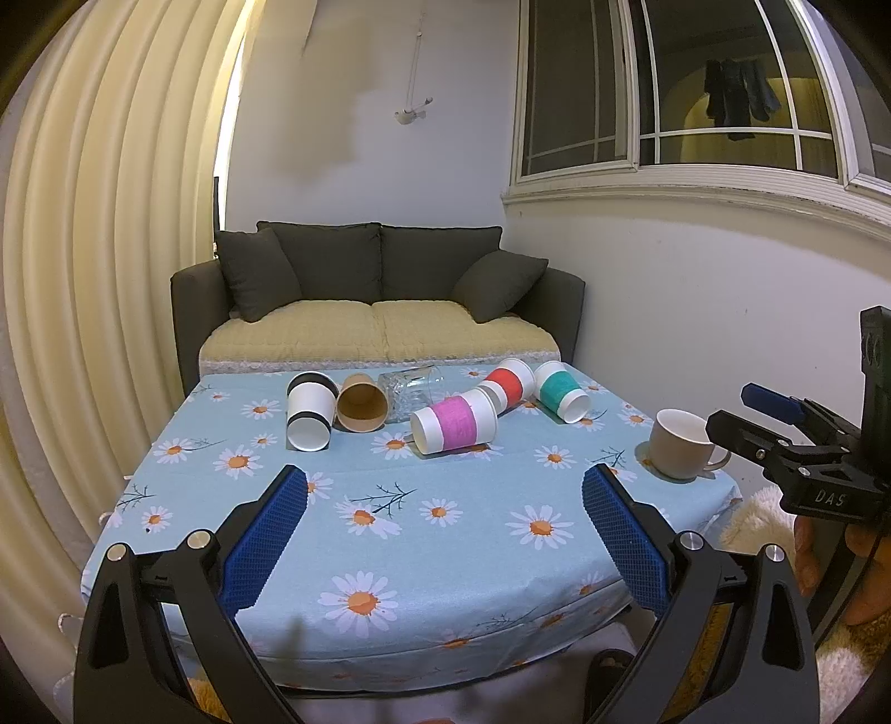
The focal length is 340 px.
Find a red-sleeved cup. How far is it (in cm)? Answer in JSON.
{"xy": [505, 383], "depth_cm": 51.3}
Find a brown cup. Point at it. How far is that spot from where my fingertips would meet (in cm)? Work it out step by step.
Where the fingertips would meet: pixel (447, 462), depth ≈ 13.1 cm
Brown cup: pixel (362, 402), depth ≈ 46.4 cm
Forward = object depth − fingertip depth = 46.4 − 13.1 = 33.3 cm
Right of the fingertips ≈ -11.7 cm
Down from the fingertips ≈ 0.6 cm
Distance = √(forward² + right² + down²) = √(33.3² + (-11.7)² + 0.6²) = 35.3 cm
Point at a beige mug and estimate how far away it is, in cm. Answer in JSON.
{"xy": [681, 444], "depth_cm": 35.0}
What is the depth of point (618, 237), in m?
0.923
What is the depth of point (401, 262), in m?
1.401
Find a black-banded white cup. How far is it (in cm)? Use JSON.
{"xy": [308, 411], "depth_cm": 38.1}
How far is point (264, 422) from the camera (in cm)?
44.0
